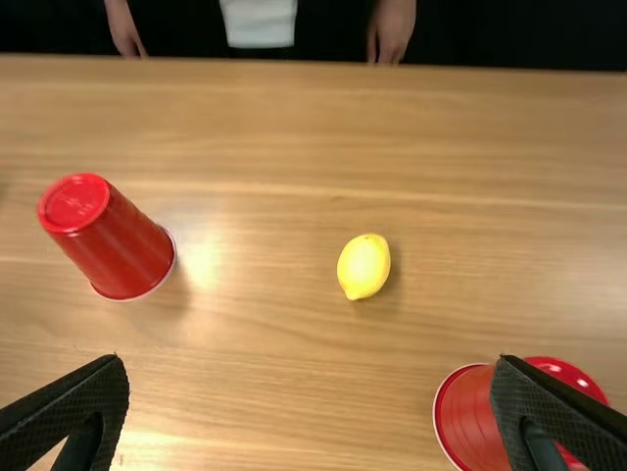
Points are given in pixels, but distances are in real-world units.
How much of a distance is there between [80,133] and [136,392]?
0.36m

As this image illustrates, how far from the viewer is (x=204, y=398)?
34.5 centimetres

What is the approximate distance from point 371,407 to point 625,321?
26.1 cm

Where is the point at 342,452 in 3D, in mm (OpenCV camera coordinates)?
(30, 183, 320)

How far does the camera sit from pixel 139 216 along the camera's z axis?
36.9 centimetres

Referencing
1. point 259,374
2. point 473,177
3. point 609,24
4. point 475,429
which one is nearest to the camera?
point 475,429

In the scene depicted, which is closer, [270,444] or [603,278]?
[270,444]

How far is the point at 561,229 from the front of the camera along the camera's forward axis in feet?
1.36

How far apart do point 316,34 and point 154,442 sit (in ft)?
1.90

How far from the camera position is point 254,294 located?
0.39 meters

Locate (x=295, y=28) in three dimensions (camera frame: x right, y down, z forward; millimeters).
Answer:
(-18, -323, 587)

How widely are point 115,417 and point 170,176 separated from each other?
0.42 m

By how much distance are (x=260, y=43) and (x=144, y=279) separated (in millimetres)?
432

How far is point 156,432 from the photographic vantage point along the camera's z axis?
1.093ft

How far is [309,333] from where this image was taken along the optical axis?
14.58 inches

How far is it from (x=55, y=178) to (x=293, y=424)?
1.373 feet

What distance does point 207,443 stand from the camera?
1.075 feet

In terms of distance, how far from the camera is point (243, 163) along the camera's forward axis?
478mm

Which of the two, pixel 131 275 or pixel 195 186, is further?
pixel 195 186

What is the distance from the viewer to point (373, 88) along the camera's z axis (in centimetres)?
53.4

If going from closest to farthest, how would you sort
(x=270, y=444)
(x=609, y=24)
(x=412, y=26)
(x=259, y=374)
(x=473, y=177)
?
(x=270, y=444) → (x=259, y=374) → (x=473, y=177) → (x=412, y=26) → (x=609, y=24)

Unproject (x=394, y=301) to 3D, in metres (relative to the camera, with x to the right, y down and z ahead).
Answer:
(0.088, 0.065, 0.383)

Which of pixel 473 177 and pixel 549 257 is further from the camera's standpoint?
pixel 473 177
